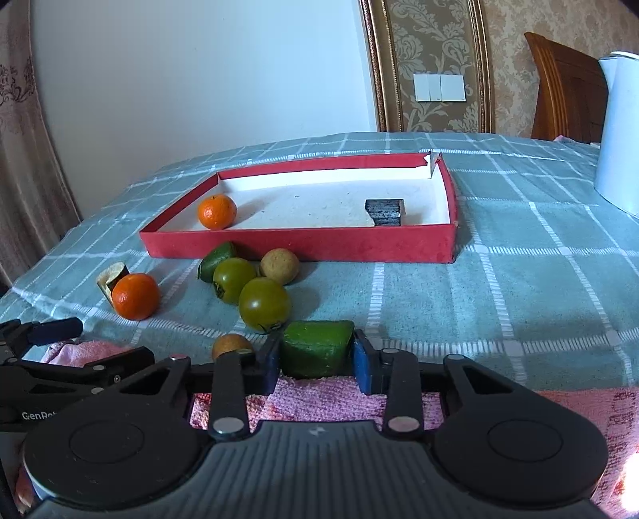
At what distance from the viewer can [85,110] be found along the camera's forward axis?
75.2 centimetres

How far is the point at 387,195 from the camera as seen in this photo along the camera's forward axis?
0.328m

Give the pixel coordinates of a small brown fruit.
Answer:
(231, 345)

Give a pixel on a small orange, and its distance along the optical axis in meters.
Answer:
(216,211), 0.304 meters

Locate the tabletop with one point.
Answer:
(519, 288)

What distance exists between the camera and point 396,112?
77.2 centimetres

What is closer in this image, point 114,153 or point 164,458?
point 164,458

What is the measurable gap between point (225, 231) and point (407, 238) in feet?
0.483

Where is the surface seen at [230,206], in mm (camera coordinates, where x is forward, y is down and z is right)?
(314, -66, -95)

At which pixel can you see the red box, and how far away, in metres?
(303, 246), 0.235 metres

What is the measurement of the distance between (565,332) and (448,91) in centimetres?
86.4

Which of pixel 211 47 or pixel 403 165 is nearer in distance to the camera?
pixel 403 165

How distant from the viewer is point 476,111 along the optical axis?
766mm

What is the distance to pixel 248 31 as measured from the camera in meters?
0.689

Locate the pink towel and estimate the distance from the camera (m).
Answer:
(319,403), 0.125 m

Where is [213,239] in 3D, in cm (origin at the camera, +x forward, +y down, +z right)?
(25.5, -2.4, -9.2)

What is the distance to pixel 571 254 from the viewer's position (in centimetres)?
19.5

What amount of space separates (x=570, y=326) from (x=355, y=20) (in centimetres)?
95.6

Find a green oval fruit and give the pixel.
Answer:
(217, 262)

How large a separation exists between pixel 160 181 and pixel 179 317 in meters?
0.527

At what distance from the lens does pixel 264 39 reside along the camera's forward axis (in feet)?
2.328

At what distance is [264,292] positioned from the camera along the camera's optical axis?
18.1 centimetres

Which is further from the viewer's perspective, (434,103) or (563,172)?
(434,103)
